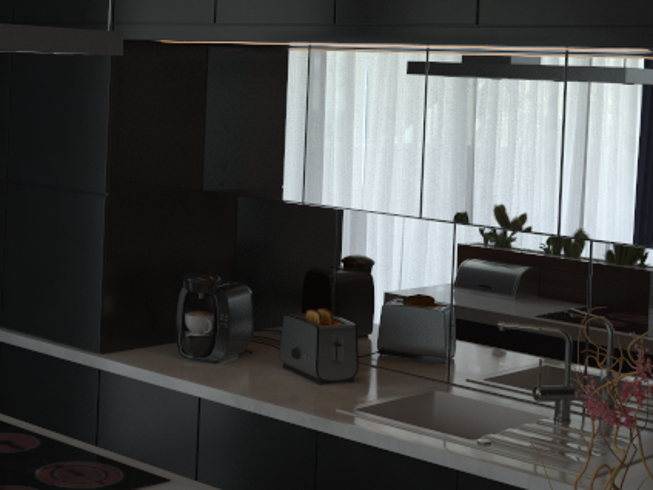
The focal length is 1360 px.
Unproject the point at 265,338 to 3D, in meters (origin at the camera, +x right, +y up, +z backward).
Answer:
(-0.23, -0.35, -5.20)

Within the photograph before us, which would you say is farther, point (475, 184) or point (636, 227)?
point (475, 184)

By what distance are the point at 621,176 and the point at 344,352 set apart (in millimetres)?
1110

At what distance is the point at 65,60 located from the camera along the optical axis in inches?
190

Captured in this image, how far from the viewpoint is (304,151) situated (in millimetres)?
4758

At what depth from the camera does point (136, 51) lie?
4749mm

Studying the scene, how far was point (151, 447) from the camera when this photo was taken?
4644 mm

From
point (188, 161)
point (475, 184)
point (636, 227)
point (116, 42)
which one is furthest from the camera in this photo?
point (188, 161)

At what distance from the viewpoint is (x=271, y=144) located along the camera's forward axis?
4.85m

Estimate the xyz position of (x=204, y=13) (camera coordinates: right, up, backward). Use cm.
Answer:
(-39, 75, -436)

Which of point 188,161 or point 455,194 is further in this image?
point 188,161

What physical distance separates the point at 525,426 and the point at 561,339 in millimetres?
376

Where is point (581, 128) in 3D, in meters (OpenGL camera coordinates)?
(0.74, 0.35, -4.08)

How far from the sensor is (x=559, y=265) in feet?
14.4

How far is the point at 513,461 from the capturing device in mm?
3795

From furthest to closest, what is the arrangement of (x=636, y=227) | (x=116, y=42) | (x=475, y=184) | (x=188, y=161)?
(x=188, y=161) > (x=475, y=184) > (x=636, y=227) > (x=116, y=42)

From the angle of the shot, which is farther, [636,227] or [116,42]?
[636,227]

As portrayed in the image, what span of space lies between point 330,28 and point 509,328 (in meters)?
1.17

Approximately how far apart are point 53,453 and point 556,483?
4.24 ft

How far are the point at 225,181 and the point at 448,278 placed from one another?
3.01ft

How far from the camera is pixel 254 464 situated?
435 centimetres

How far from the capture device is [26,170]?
500 centimetres

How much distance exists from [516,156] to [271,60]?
1.05 m
